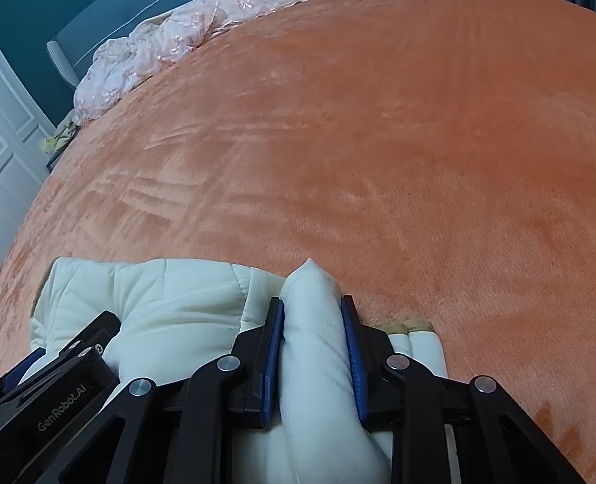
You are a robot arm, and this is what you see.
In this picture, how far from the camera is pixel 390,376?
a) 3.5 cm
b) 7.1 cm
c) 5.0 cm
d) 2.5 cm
b)
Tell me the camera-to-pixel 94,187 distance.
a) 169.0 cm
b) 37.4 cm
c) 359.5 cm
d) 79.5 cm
b)
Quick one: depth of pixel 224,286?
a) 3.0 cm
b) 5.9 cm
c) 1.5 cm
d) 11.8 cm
d)
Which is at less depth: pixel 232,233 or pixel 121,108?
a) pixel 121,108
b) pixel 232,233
b)
